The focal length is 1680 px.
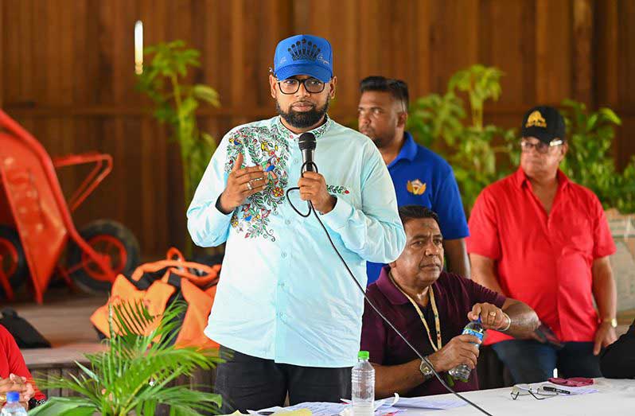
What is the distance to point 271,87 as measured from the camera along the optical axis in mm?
4581

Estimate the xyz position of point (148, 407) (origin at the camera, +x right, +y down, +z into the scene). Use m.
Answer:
(-0.30, 0.36, 3.00)

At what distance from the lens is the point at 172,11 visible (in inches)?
576

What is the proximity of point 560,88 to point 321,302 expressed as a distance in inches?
466

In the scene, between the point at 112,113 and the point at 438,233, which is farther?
the point at 112,113

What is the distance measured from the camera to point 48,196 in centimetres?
1087

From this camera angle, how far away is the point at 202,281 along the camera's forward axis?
7.31 meters

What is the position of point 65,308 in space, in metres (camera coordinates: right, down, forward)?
(-1.63, 0.65, 10.86)

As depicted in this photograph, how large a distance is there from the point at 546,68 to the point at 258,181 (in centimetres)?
1202

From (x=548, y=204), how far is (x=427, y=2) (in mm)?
9064

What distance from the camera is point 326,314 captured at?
14.5ft

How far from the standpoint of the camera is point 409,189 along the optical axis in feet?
20.8

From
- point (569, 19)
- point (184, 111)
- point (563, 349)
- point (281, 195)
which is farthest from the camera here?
point (569, 19)

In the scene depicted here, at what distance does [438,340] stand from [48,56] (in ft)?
30.7

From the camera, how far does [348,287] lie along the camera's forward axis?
4.46 meters

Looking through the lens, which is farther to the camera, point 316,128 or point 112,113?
point 112,113

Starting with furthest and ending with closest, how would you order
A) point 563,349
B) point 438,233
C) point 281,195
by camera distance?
point 563,349 → point 438,233 → point 281,195

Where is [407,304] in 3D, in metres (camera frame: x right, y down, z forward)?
(0.29, 0.30, 5.31)

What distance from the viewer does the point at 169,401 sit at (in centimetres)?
296

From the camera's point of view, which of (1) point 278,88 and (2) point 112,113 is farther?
(2) point 112,113

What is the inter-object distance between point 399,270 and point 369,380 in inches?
48.3

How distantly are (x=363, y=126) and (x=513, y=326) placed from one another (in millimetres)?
1301

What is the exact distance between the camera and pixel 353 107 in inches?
591
